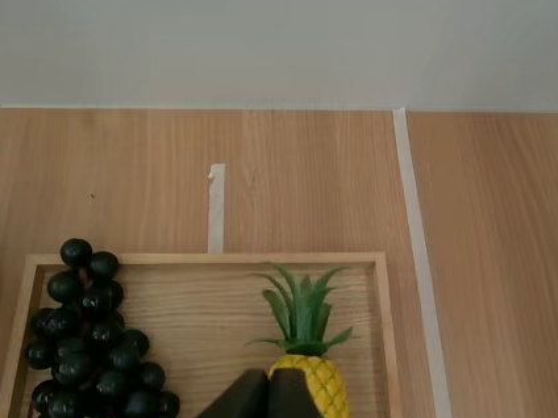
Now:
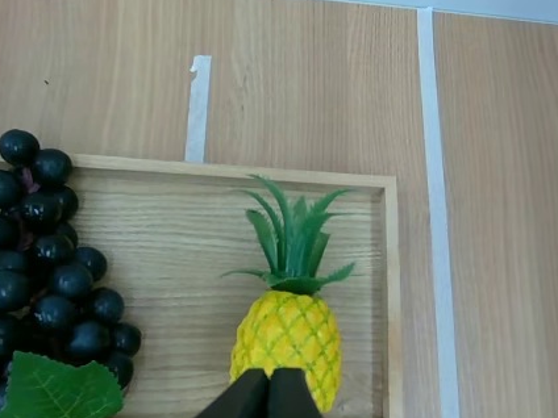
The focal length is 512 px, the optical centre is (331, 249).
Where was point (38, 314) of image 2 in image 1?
[99, 386]
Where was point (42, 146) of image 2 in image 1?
[94, 250]
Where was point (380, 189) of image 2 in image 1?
[372, 263]
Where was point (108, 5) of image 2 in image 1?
[139, 130]
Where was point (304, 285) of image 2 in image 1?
[313, 348]
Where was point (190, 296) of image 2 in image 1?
[218, 365]
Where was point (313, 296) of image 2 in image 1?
[321, 357]
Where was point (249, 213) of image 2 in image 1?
[264, 292]
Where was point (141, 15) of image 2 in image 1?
[166, 135]
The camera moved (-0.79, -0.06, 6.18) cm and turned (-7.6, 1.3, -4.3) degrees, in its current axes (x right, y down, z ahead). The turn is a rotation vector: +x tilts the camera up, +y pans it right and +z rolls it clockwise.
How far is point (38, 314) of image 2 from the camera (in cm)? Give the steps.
In image 1: (99, 386)
Lens distortion: small
Corrected for the turn = (99, 386) rotated by (7.6, -1.3, 4.3) degrees = (84, 299)
Parallax in x = 84 - 38 = 46 px
Pixels from centre = 84 - 331 = -247 px
Depth = (focal length * move right - pixels from centre * move ahead) / parallax = (512 * (-0.79) - (-247) * 6.18) / 46 = (-404.48 - (-1526.46)) / 46 = 1121.98 / 46 = 24.4 cm
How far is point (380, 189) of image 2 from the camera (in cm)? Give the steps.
In image 1: (372, 263)
Lens distortion: small
Corrected for the turn = (372, 263) rotated by (7.6, -1.3, 4.3) degrees = (362, 198)
Parallax in x = 362 - 380 = -18 px
Pixels from centre = 362 - 331 = 31 px
Depth = (focal length * move right - pixels from centre * move ahead) / parallax = (512 * (-0.79) - 31 * 6.18) / (-18) = (-404.48 - 191.58) / (-18) = -596.06 / (-18) = 33.1 cm
